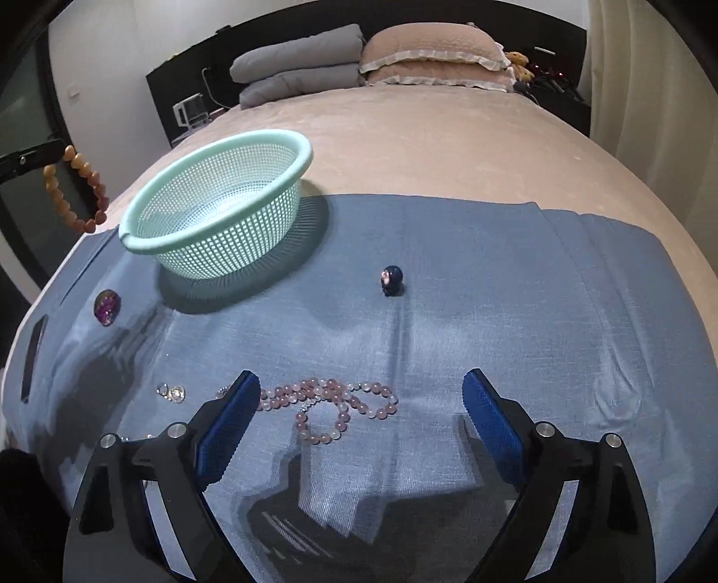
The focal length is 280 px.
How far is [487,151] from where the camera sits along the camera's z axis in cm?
34.0

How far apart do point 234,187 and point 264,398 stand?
27.2cm

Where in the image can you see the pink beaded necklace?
[330,404]

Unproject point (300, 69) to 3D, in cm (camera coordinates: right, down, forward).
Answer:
(-25.3, -101.5, 88.7)

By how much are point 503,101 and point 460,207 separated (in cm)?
78.4

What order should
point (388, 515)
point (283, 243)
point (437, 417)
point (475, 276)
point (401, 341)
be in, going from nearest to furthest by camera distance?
point (388, 515) < point (437, 417) < point (401, 341) < point (475, 276) < point (283, 243)

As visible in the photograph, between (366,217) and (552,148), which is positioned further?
(552,148)

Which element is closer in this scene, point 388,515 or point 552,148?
point 388,515

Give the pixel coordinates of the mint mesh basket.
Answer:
[216,211]

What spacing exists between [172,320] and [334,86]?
118.3 cm

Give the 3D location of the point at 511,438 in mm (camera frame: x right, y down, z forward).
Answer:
(45, 41, 64)

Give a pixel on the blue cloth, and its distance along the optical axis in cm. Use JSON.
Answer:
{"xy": [494, 278], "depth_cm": 18.9}

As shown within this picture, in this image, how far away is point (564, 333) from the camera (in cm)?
15.1

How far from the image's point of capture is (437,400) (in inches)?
5.69

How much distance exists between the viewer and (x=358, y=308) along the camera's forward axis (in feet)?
0.63

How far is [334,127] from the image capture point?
478 millimetres

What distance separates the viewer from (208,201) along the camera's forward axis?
0.985ft

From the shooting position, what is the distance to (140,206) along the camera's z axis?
8.38 inches

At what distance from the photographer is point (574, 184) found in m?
0.27

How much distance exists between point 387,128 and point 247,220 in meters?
0.38
